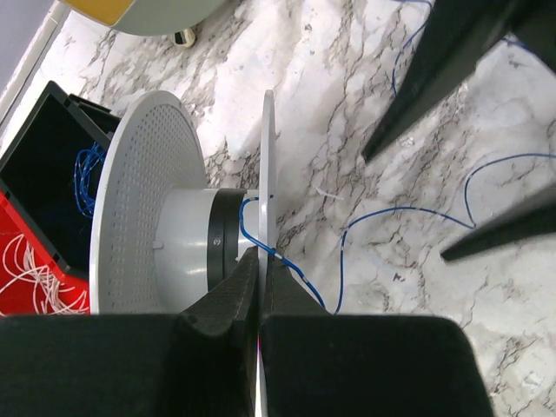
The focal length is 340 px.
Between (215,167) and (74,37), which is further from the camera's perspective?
(74,37)

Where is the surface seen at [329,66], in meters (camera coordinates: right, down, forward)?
(0.045, -0.136, 0.314)

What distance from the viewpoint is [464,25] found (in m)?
0.102

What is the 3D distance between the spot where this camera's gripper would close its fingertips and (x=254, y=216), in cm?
4.1

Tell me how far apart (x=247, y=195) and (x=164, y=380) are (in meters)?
0.165

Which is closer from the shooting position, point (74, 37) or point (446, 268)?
point (446, 268)

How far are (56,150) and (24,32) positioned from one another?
0.680 ft

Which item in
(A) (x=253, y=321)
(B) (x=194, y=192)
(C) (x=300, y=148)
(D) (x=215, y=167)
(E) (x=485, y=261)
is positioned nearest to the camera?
(A) (x=253, y=321)

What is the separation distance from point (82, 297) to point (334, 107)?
34.6 cm

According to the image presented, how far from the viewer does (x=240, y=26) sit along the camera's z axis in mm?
346

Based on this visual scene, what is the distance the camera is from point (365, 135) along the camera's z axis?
30.2cm

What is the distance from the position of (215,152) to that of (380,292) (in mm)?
208

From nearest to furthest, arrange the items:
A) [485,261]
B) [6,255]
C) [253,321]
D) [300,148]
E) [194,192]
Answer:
[253,321]
[194,192]
[485,261]
[300,148]
[6,255]

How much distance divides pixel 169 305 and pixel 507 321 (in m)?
0.252

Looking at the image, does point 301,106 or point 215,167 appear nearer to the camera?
point 301,106

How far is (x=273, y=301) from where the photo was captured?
87 mm

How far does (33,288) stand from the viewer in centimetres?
40.0

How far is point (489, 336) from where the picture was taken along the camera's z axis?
266 millimetres

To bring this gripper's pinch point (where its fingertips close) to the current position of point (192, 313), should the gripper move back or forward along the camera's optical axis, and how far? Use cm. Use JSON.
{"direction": "back", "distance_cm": 7.0}

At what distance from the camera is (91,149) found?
387mm

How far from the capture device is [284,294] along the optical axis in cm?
9.2

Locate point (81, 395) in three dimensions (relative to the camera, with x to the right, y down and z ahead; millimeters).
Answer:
(-17, 16, 29)

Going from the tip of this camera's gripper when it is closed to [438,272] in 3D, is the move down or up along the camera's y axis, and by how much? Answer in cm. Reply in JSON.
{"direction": "down", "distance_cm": 3.0}

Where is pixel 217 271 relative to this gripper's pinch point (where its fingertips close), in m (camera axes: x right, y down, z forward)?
(-0.027, 0.013, 0.035)

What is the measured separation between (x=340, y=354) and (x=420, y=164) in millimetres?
284

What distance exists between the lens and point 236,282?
0.101 metres

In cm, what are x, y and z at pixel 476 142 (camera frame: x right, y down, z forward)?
(15.9, -5.7, 27.4)
